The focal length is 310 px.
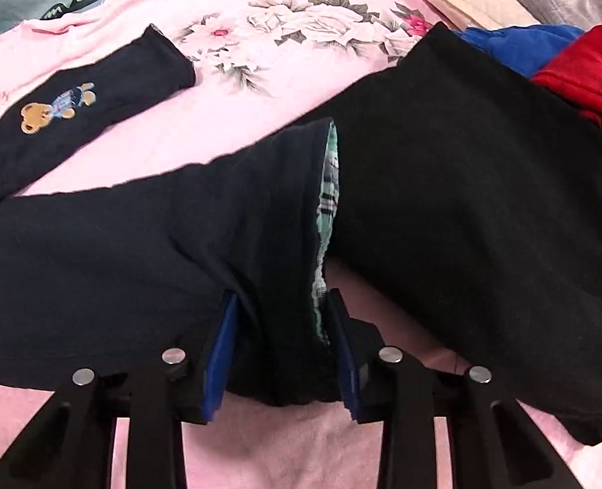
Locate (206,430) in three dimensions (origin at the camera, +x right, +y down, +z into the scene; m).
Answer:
(-0.039, 0.081, 0.109)

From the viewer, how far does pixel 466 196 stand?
5.45 inches

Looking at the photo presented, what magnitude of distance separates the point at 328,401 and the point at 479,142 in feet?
0.55

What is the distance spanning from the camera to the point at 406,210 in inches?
5.57

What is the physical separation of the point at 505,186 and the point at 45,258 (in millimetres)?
269

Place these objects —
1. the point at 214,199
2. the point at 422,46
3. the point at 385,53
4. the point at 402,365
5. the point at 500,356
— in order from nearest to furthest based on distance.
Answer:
the point at 402,365
the point at 500,356
the point at 214,199
the point at 422,46
the point at 385,53

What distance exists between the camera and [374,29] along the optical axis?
0.914 ft

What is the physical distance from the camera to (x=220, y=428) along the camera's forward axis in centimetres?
11.0

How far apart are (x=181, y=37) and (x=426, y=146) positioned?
27.7cm

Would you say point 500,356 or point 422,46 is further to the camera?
point 422,46

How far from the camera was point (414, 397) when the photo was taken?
0.213 feet

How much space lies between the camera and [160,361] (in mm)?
74

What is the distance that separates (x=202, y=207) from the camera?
138 mm

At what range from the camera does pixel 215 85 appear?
22.2 cm

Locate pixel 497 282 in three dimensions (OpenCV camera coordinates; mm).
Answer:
(86, 18, 113)

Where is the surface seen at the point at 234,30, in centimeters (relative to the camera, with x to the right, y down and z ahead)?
(-6.9, -22.6, 26.1)

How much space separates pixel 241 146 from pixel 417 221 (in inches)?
4.80

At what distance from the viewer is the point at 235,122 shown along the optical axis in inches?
7.99

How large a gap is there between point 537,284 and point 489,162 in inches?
3.04

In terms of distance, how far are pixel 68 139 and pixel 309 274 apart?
22.7 cm

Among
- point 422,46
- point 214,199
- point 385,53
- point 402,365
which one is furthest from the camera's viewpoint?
point 385,53

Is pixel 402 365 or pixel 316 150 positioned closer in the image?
pixel 402 365
